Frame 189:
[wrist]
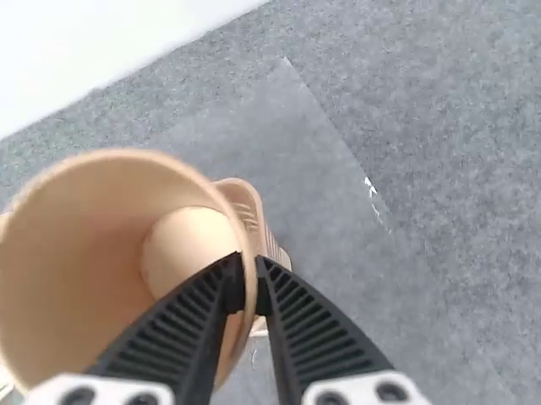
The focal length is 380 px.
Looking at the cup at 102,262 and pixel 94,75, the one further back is pixel 94,75.
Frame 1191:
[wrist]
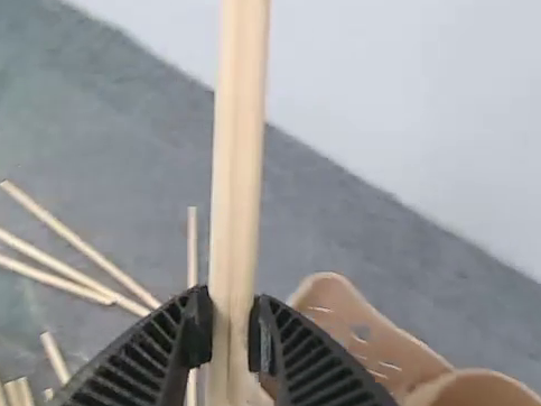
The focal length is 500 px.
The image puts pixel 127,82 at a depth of 52.0 cm.
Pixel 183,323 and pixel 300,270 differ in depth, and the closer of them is pixel 183,323.
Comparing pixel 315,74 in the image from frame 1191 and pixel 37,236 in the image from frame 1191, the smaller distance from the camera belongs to pixel 37,236 in the image from frame 1191.
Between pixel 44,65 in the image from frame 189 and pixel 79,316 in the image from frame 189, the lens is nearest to pixel 79,316 in the image from frame 189.
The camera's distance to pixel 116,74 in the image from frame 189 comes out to 41.7 cm.
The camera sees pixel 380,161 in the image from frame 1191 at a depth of 49.8 cm.
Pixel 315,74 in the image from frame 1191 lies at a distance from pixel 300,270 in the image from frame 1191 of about 17.9 cm.
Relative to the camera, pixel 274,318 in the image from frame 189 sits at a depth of 10.0 cm.
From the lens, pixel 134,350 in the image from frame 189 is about 8.7 cm away.
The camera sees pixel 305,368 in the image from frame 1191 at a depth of 10.1 cm.
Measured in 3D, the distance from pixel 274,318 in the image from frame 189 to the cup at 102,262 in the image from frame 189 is 10.3 cm.
